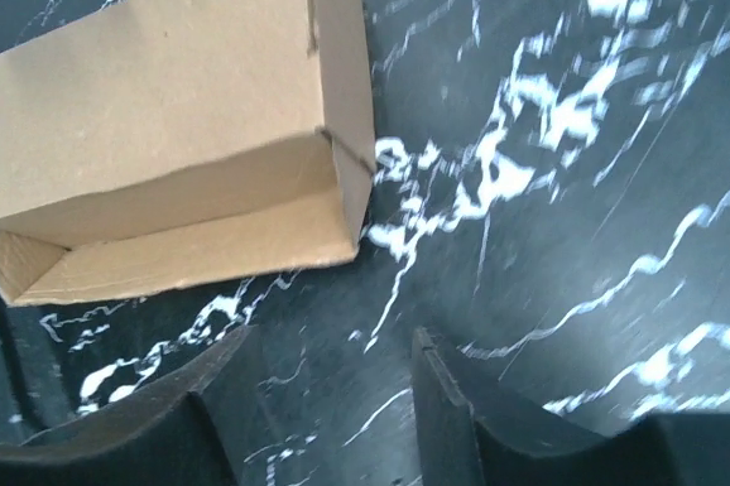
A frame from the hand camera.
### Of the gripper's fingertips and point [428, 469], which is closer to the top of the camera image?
the gripper's fingertips

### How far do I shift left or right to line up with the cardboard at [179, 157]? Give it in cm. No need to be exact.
left by 6

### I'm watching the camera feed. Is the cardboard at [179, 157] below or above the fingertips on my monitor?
above

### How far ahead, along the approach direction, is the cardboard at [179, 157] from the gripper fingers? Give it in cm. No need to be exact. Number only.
9

